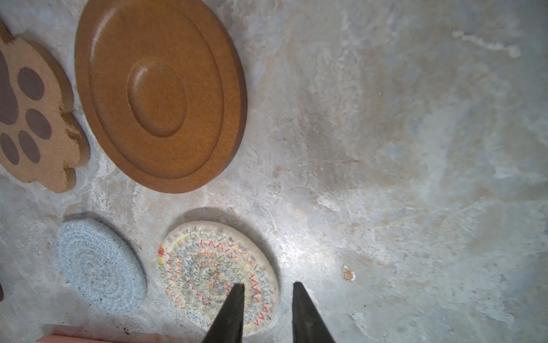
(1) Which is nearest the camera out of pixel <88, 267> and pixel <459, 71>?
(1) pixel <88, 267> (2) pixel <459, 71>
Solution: 2
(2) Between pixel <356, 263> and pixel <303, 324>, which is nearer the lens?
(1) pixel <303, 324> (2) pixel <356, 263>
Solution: 1
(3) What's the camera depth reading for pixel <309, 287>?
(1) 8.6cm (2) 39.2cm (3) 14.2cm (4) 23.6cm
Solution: 3
